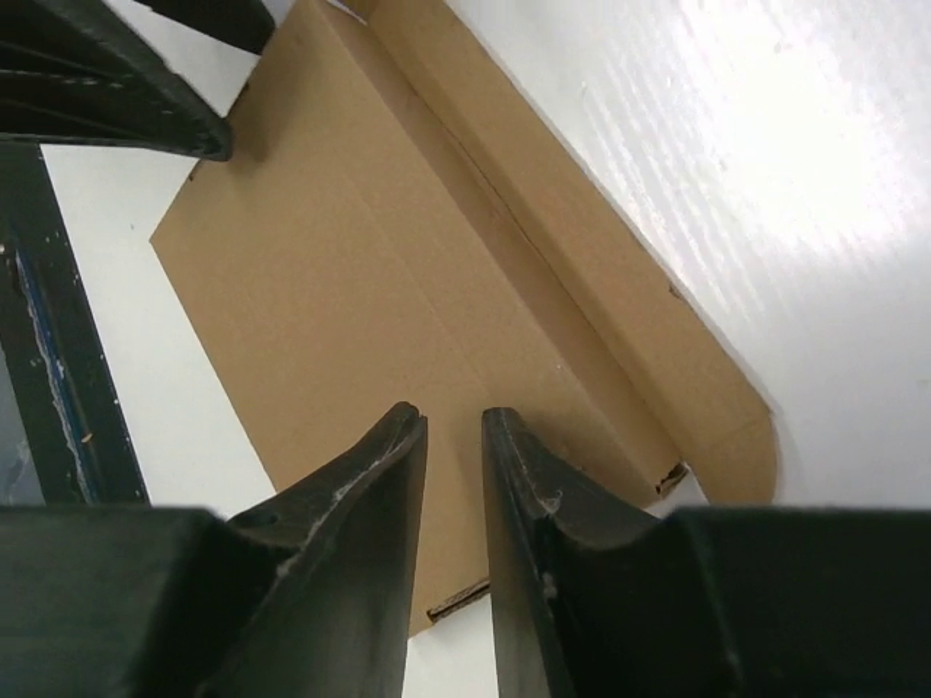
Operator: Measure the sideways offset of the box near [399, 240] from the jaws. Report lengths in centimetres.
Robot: 1.7 cm left.
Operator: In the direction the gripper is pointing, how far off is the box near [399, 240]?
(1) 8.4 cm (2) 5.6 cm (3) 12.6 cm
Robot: (2) 5.6 cm
